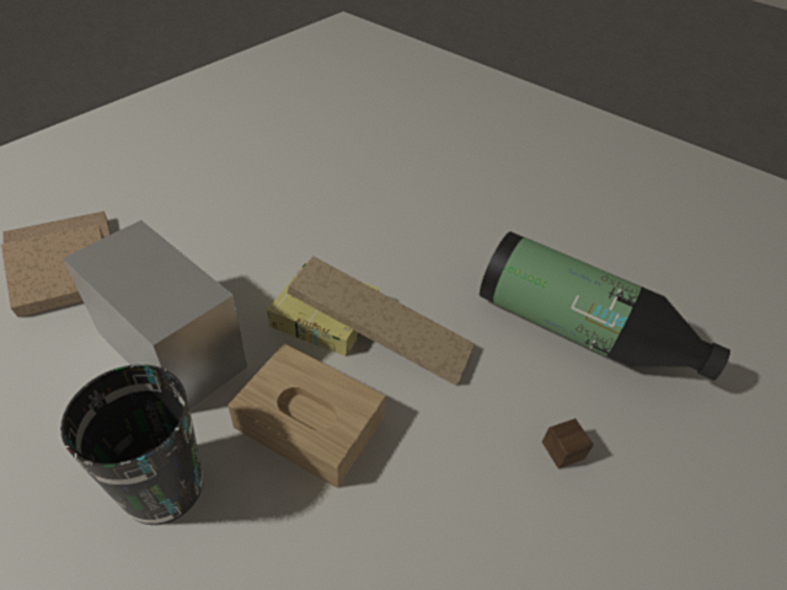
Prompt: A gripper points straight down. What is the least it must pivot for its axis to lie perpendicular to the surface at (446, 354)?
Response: Roughly 13°.

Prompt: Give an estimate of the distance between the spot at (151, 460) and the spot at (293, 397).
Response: Roughly 13 cm.

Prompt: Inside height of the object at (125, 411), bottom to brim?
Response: Roughly 10 cm.

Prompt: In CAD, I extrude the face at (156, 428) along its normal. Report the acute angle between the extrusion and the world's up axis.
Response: Roughly 85°.

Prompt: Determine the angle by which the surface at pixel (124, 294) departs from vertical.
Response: Roughly 90°.

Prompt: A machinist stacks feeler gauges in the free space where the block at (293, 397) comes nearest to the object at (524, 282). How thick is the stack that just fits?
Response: Roughly 15 cm.

